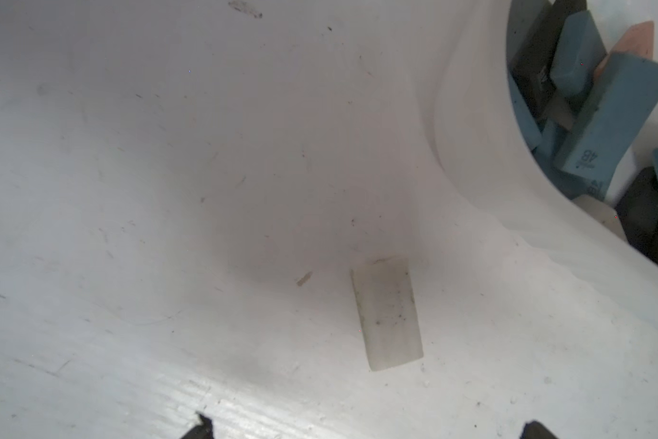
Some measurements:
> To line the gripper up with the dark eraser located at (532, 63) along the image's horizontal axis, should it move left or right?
right
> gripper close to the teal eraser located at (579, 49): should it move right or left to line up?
right
